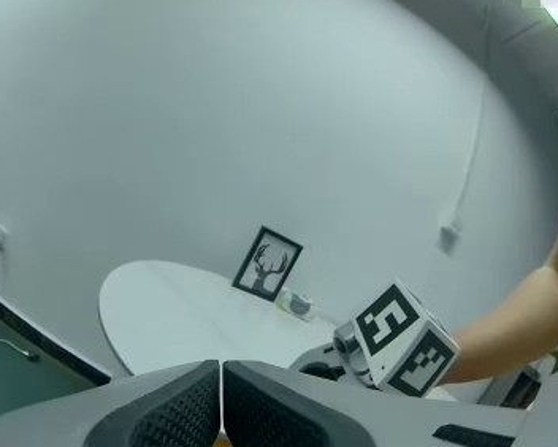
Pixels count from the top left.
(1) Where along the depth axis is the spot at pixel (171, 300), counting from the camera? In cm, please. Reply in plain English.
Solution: Measured from the camera, the spot at pixel (171, 300) is 40.9 cm away.
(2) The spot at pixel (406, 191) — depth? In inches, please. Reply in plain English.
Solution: Relative to the camera, the spot at pixel (406, 191) sits at a depth of 35.9 in.
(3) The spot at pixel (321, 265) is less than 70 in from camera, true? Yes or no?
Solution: yes
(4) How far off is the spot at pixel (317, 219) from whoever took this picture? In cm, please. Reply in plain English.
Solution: The spot at pixel (317, 219) appears at a camera distance of 84.6 cm.
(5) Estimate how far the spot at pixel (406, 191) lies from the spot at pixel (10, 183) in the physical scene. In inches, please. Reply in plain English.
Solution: Measured in 3D, the distance from the spot at pixel (10, 183) to the spot at pixel (406, 191) is 63.6 in.
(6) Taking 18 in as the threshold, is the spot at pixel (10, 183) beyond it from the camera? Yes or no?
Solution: yes
